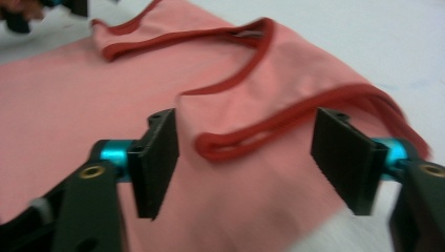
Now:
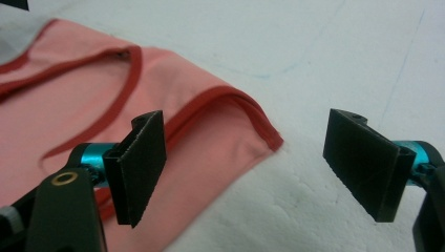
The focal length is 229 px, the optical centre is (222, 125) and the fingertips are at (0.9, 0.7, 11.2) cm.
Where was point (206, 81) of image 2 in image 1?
[351, 74]
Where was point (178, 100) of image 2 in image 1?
[316, 83]
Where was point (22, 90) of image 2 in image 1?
[131, 53]
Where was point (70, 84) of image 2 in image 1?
[180, 55]
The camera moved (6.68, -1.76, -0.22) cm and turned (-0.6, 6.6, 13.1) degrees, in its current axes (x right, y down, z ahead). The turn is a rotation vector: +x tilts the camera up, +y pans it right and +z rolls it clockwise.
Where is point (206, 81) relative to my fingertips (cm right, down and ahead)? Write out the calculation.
In image 1: (351, 74)
Lens distortion: small
Corrected for the turn = (351, 74) rotated by (0.6, -6.6, -13.1) degrees = (305, 51)
Disparity in x = 305 − 206 = 99 px
Pixels from centre = 305 − 222 = 83 px
Depth = (focal length × move right − pixels from centre × move ahead) ÷ disparity = (229 × 6.68 − 83 × (-0.22)) ÷ 99 = (1529.72 − (-18.26)) ÷ 99 = 1547.98 ÷ 99 = 15.6 cm
Right of the camera = (x − centre x) × depth ÷ focal length = (206 − 222) × 15.6 ÷ 229 = -1.1 cm
Down from the camera = (y − centre y) × depth ÷ focal length = (81 − 125) × 15.6 ÷ 229 = -3.0 cm
Offset = (right, down, depth) − fingertips = (-1.1, -3.0, 15.6) − (0.9, 0.7, 11.2) = (-2.0, -3.7, 4.4) cm
Between the fingers? no
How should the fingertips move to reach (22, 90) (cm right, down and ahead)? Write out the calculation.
In image 1: (131, 53)
Lens distortion: small
Corrected for the turn = (131, 53) rotated by (0.6, -6.6, -13.1) degrees = (83, 73)
Disparity in x = 83 − 22 = 61 px
Pixels from centre = 83 − 222 = -139 px
Depth = (focal length × move right − pixels from centre × move ahead) ÷ disparity = (229 × 6.68 − (-139) × (-0.22)) ÷ 61 = (1529.72 − 30.58) ÷ 61 = 1499.14 ÷ 61 = 24.6 cm
Right of the camera ≈ -21.7 cm
Down from the camera ≈ -3.8 cm
Offset = (right, down, depth) − fingertips = (-21.7, -3.8, 24.6) − (0.9, 0.7, 11.2) = (-22.6, -4.5, 13.4) cm
Between the fingers? no
